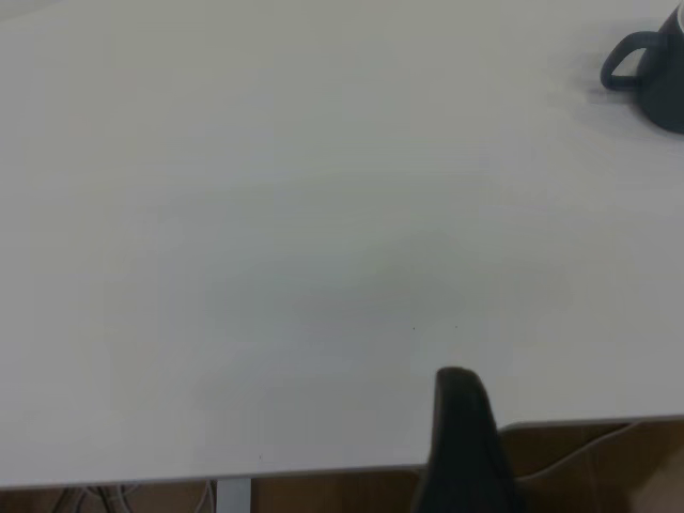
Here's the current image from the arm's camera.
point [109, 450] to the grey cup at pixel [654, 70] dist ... 50.9 cm.
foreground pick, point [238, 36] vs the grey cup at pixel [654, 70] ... The grey cup at pixel [654, 70].
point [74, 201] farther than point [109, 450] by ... 8.4 cm.
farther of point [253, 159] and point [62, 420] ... Point [253, 159].
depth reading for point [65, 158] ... 56.3 cm.
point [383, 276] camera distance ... 51.4 cm.
